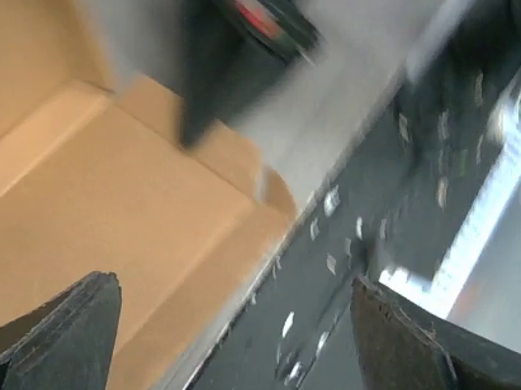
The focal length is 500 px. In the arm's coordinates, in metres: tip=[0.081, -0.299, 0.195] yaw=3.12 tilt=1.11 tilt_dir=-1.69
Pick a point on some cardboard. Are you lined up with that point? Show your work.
Cardboard: at (0, 176)
Going straight down, the gripper lands at: (184, 311)
Error right in the image ≈ -0.119 m
Error up in the image ≈ 0.082 m
Image right, in the arm's axes = (cos(yaw), sin(yaw)) = (cos(3.12), sin(3.12)) = (-1.000, 0.022)
Image up, in the arm's axes = (-sin(yaw), cos(yaw)) = (-0.022, -1.000)
Move = error right × image right + error up × image up = -0.119 × (-1.000, 0.022) + 0.082 × (-0.022, -1.000) = (0.117, -0.085) m
Goal = tip + move = (0.081, -0.299) + (0.117, -0.085) = (0.198, -0.384) m
Distance to move = √(0.117² + (-0.085)²) = 0.145 m
Lined up (within 0.02 m)? 0.145 ≥ 0.02, so no
